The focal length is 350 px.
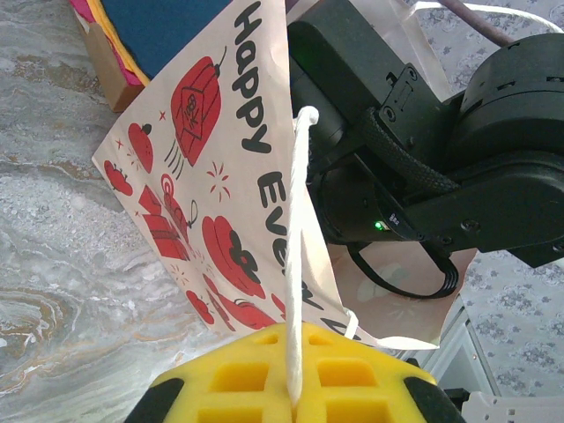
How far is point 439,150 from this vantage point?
161 millimetres

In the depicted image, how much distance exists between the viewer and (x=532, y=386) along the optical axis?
0.65 meters

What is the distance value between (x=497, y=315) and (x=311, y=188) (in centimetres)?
62.8

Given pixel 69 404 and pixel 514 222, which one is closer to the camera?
pixel 514 222

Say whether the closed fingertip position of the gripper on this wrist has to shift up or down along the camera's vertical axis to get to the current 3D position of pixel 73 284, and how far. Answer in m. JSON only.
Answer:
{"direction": "down", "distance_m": 0.028}

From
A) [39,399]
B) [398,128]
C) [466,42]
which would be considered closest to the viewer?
[398,128]

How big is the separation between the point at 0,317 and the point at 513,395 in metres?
0.85

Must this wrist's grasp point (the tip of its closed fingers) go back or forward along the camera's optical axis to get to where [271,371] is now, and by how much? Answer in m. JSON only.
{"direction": "back", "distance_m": 0.025}

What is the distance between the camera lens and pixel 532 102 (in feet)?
0.37

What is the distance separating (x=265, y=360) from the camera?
7.1 centimetres

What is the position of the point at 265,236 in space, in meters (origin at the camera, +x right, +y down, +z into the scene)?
(-0.009, 0.011, 0.155)

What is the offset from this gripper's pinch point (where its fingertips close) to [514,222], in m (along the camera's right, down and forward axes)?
(0.081, -0.031, 0.031)

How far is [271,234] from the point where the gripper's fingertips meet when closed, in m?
0.06

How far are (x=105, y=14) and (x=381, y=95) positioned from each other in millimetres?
306

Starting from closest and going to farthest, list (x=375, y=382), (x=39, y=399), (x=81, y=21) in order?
(x=375, y=382) < (x=39, y=399) < (x=81, y=21)

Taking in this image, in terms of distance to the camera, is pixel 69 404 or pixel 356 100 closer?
pixel 356 100

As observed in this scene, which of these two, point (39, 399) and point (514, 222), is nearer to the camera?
point (514, 222)

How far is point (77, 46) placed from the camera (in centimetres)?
34.4

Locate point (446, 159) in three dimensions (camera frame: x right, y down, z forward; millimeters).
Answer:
(65, -21, 139)

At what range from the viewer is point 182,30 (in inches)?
14.27

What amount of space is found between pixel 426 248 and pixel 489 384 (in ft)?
2.23

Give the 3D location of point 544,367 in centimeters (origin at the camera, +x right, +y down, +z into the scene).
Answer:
(47.4, 28.5, 62.8)

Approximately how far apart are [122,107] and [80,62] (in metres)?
0.06

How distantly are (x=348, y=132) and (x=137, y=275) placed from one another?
0.26m

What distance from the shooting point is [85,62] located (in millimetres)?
345

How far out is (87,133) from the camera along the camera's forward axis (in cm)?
33.2

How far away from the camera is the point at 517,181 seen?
4.42 inches
